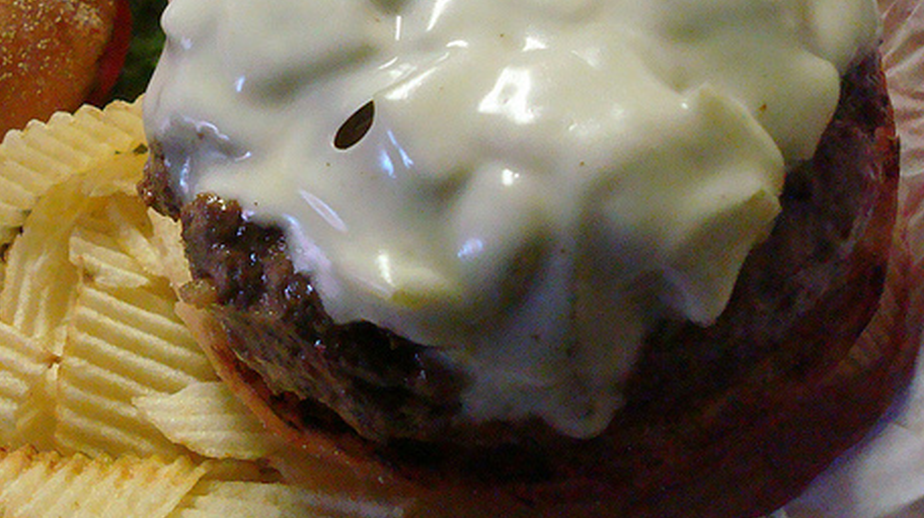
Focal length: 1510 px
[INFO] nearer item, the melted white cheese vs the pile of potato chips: the melted white cheese
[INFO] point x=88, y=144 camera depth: 27.0 cm
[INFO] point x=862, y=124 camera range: 21.8 cm
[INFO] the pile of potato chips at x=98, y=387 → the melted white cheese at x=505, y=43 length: 9.8 cm
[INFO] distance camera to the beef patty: 20.6 cm
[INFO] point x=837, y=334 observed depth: 22.2 cm
